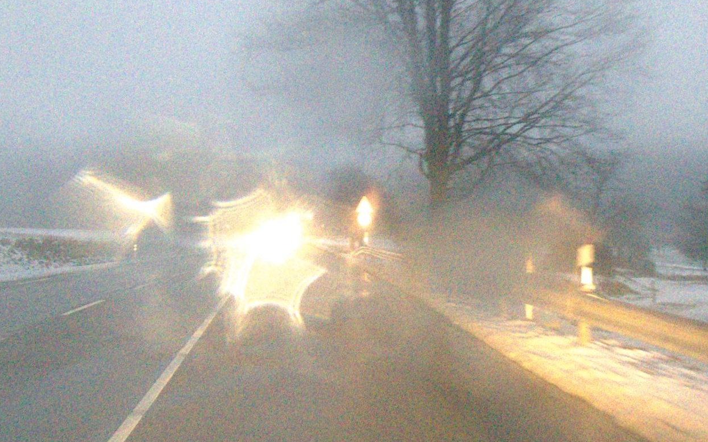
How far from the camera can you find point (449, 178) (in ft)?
92.1

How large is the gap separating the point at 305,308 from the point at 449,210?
12.9 m

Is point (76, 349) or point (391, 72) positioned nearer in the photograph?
point (76, 349)

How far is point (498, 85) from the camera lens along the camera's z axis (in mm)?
28279

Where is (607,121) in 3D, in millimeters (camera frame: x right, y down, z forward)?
(7391, -2759, 26647)

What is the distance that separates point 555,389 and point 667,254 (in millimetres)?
2326

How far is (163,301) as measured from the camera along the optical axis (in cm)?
1834

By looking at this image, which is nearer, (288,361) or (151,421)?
(151,421)

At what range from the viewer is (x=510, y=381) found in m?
9.24

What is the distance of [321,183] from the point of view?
4578 cm

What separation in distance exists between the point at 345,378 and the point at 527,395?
1978 millimetres

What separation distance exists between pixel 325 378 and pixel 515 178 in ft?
58.2

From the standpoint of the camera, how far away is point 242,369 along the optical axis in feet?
32.2

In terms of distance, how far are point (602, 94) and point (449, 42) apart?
506cm

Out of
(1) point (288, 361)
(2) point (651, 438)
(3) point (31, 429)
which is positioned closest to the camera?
(2) point (651, 438)

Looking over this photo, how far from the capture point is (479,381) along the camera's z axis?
8972 millimetres

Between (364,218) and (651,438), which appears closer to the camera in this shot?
(651,438)

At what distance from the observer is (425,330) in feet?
44.1

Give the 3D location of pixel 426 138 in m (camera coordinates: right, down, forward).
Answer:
(2.19, -2.36, 27.52)

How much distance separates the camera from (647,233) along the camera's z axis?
1010cm

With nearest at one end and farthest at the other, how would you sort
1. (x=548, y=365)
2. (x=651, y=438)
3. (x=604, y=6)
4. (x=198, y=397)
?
(x=651, y=438) → (x=198, y=397) → (x=548, y=365) → (x=604, y=6)

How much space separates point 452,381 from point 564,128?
18.3m

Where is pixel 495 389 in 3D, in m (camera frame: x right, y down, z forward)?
(1.34, 1.51, 8.68)
